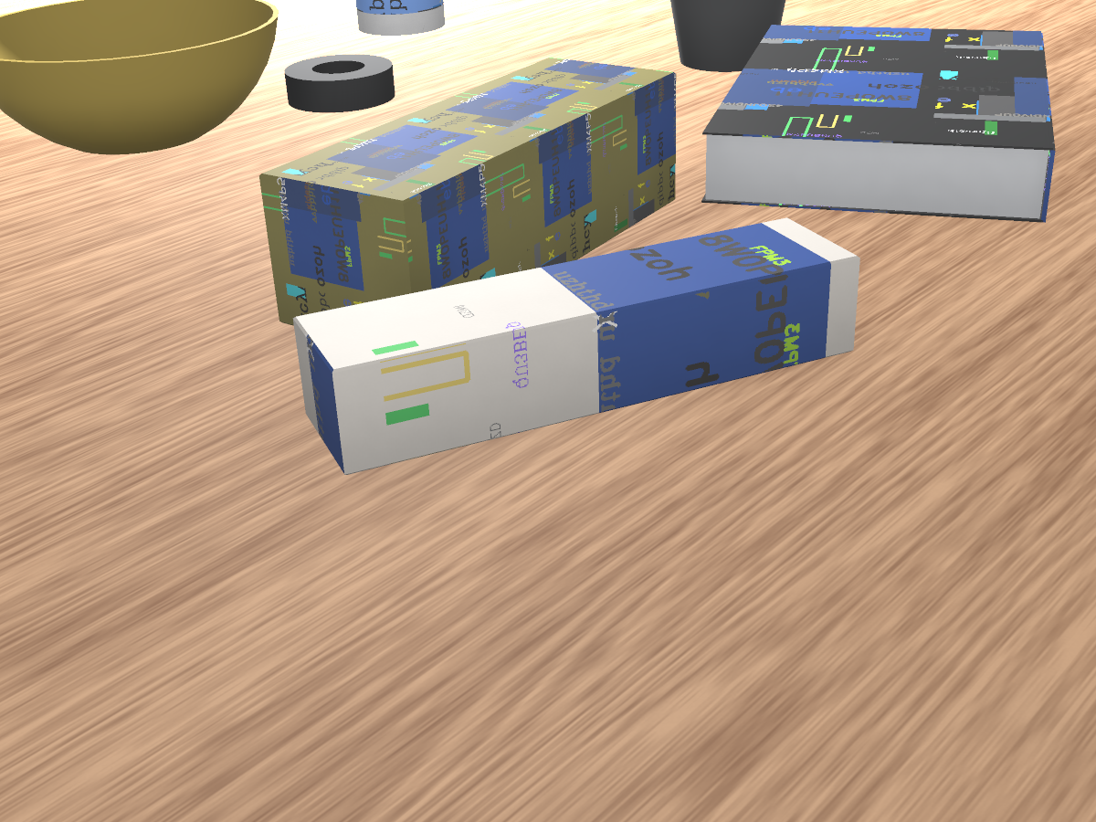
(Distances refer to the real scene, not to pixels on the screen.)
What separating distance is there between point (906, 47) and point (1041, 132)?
0.559ft

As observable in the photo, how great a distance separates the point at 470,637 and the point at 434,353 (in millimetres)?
106

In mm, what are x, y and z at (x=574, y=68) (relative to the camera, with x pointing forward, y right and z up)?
(644, 12, 160)

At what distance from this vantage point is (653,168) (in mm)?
634

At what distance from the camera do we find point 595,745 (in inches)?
12.74

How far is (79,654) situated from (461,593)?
4.01 inches

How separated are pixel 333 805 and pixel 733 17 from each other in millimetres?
652

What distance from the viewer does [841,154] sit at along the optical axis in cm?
62.8

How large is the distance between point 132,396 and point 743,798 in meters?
0.28

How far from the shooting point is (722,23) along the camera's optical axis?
0.85 m

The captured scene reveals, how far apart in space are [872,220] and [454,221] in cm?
21.4

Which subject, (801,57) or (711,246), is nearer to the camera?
(711,246)

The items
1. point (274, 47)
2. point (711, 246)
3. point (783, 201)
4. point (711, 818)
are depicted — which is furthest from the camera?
point (274, 47)

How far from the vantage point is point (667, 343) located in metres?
0.47

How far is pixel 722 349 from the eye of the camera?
0.48m

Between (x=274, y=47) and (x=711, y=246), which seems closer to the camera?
(x=711, y=246)

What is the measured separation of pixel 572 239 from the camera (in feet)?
1.93

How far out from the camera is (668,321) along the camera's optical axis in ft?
1.53

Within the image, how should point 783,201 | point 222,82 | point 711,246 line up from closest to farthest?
1. point 711,246
2. point 783,201
3. point 222,82

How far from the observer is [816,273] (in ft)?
1.58

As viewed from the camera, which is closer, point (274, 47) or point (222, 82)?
point (222, 82)

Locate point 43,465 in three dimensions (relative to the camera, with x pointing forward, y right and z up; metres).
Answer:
(0.453, -0.165, -0.018)

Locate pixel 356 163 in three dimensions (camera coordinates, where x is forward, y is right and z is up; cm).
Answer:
(52.6, -7.3, 9.4)
